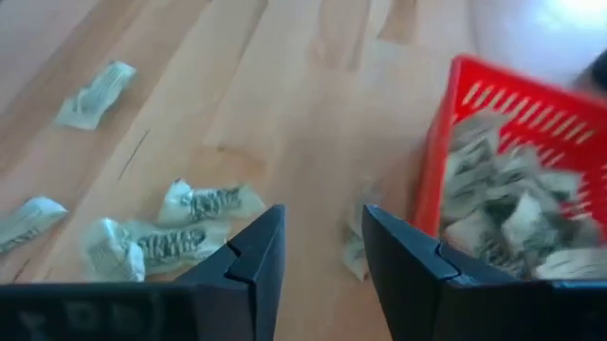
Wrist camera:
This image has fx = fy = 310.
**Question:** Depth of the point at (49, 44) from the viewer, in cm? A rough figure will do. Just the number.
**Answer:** 21

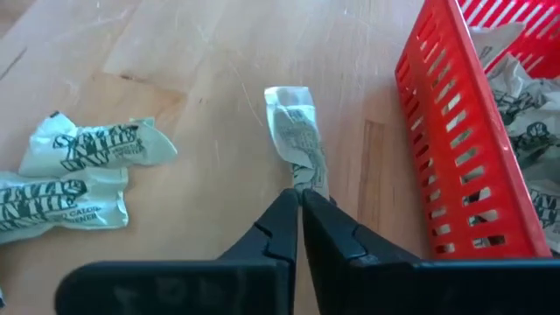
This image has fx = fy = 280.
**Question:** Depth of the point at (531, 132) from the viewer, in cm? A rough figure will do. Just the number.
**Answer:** 12

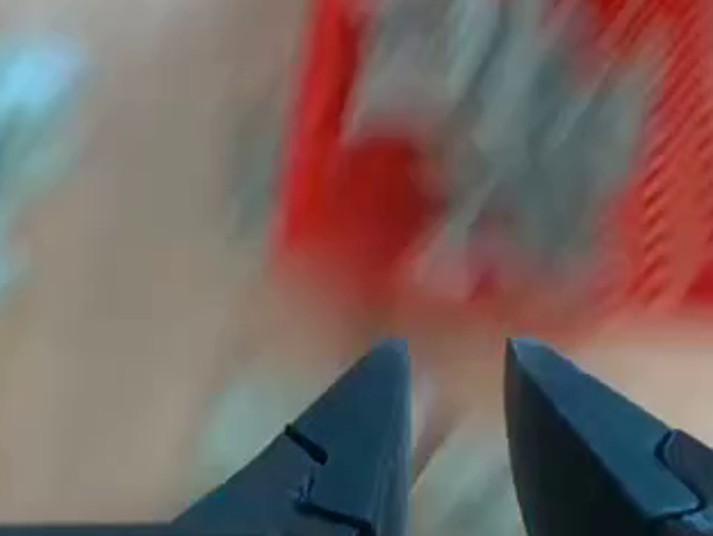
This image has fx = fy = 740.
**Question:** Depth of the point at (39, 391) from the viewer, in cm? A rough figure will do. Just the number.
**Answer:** 20

